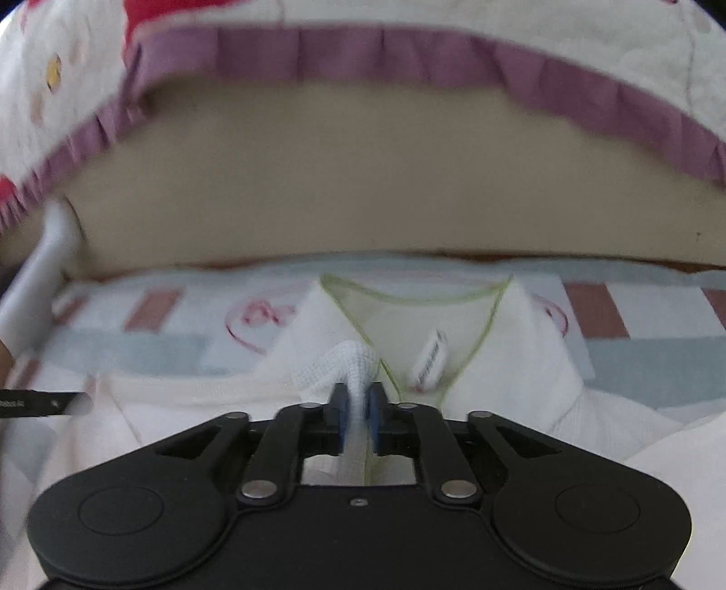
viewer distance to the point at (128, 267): 14.3 in
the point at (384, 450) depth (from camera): 3.5 in
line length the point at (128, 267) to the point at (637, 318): 21.9 in
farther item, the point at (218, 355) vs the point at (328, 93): the point at (218, 355)
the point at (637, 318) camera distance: 8.2 in
